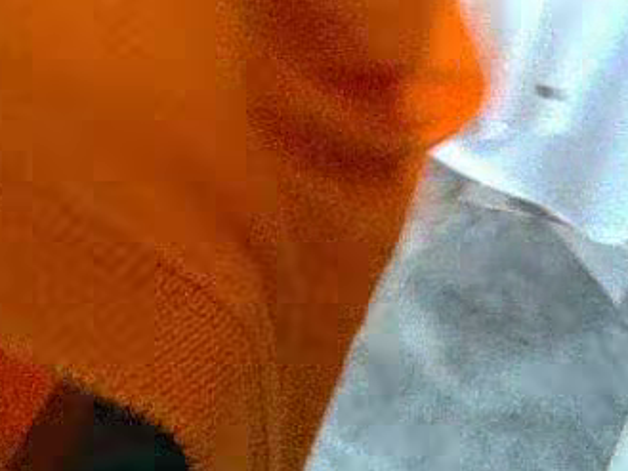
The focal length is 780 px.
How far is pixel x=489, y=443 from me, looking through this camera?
844 millimetres
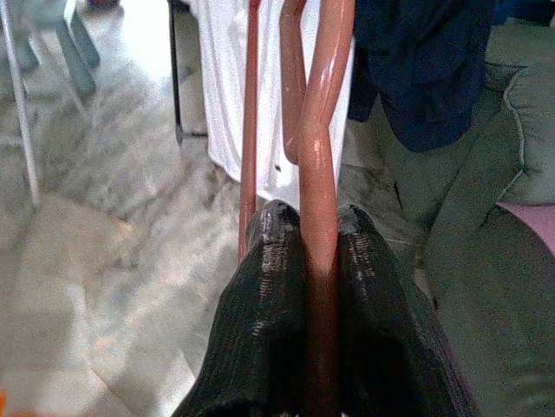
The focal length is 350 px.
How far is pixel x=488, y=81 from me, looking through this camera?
667 millimetres
